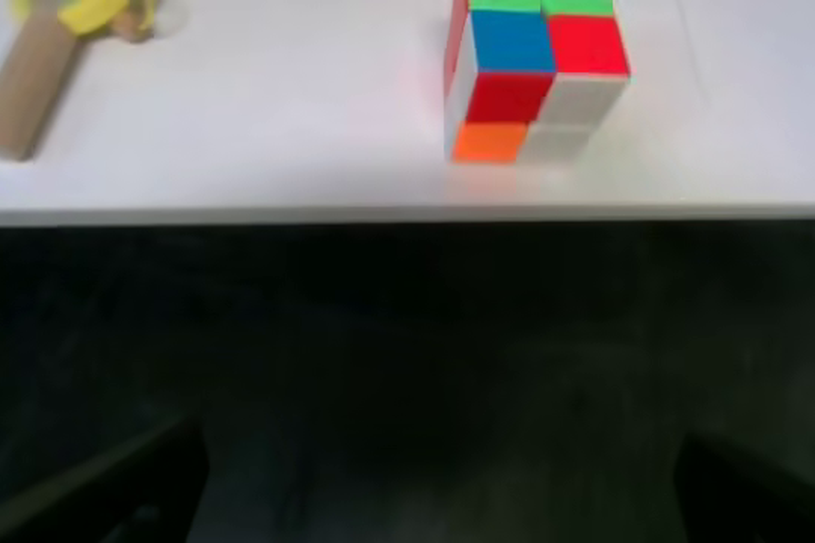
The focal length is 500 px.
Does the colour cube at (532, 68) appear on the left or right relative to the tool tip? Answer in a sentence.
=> From the hand's current position, the colour cube at (532, 68) is to the right.
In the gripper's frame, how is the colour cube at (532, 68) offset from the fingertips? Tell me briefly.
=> You'd move 2.5cm right, 5.9cm up and 8.8cm forward.
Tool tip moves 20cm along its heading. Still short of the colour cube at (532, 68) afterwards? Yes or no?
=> No
